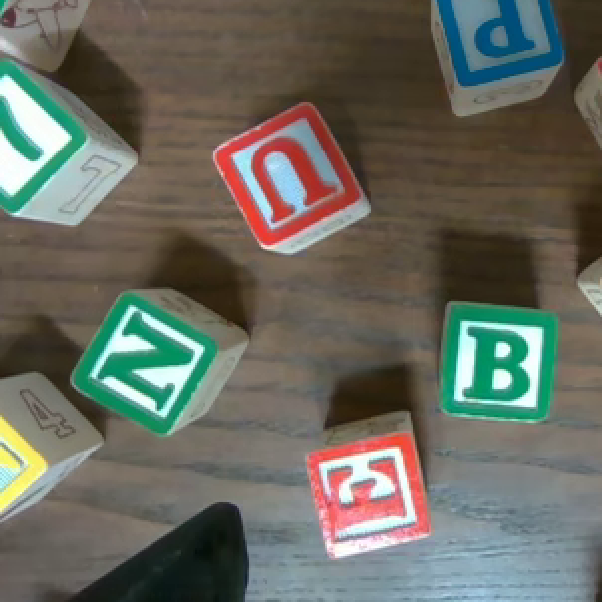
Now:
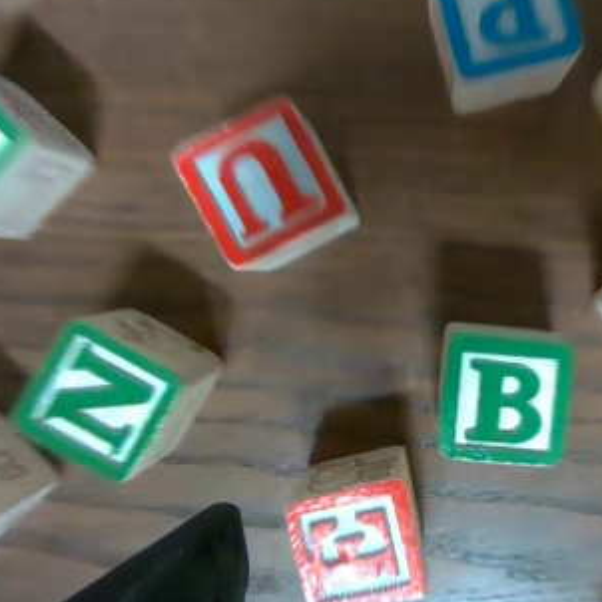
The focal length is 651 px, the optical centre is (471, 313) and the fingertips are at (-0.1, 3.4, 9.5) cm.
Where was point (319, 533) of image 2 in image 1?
[336, 479]
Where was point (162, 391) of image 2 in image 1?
[200, 354]
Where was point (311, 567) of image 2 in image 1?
[329, 510]
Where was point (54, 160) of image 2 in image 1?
[107, 157]
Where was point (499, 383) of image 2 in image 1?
[493, 348]
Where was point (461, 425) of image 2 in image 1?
[460, 385]
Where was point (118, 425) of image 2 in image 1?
[162, 384]
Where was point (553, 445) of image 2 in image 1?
[540, 402]
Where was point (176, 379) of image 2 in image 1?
[213, 344]
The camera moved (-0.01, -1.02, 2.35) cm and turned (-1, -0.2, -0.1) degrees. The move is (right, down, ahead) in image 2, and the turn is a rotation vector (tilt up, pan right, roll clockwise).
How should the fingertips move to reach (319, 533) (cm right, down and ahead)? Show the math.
In image 1: (336, 479)
Lens distortion: small
Corrected for the turn = (336, 479) rotated by (1, 0.2, 0.1) degrees = (339, 467)
Shift in y = 467 - 533 = -66 px
Pixels from centre = 467 - 313 = 154 px
Depth = (focal length × move down - pixels from centre × move ahead) / shift = (651 × (-1.02) - 154 × 2.35) / (-66) = (-664.02 - 361.9) / (-66) = -1025.92 / (-66) = 15.5 cm
Right of the camera = (x - centre x) × depth / focal length = (319 - 471) × 15.5 / 651 = -3.6 cm
Down from the camera = (y - centre y) × depth / focal length = (533 - 313) × 15.5 / 651 = 5.2 cm
From the fingertips = (right, down, depth) - fingertips = (-3.6, 5.2, 15.5) - (-0.1, 3.4, 9.5) = (-3.5, 1.8, 6.0) cm
Would the fingertips close on that exact spot? no
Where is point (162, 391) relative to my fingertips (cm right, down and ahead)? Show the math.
In image 1: (200, 354)
Lens distortion: small
Corrected for the turn = (200, 354) rotated by (1, 0.2, 0.1) degrees = (203, 342)
Shift in y = 342 - 391 = -49 px
Pixels from centre = 342 - 313 = 29 px
Depth = (focal length × move down - pixels from centre × move ahead) / shift = (651 × (-1.02) - 29 × 2.35) / (-49) = (-664.02 - 68.15) / (-49) = -732.17 / (-49) = 14.9 cm
Right of the camera = (x - centre x) × depth / focal length = (162 - 471) × 14.9 / 651 = -7.1 cm
Down from the camera = (y - centre y) × depth / focal length = (391 - 313) × 14.9 / 651 = 1.8 cm
From the fingertips = (right, down, depth) - fingertips = (-7.1, 1.8, 14.9) - (-0.1, 3.4, 9.5) = (-7.0, -1.6, 5.4) cm
Would the fingertips close on that exact spot? no
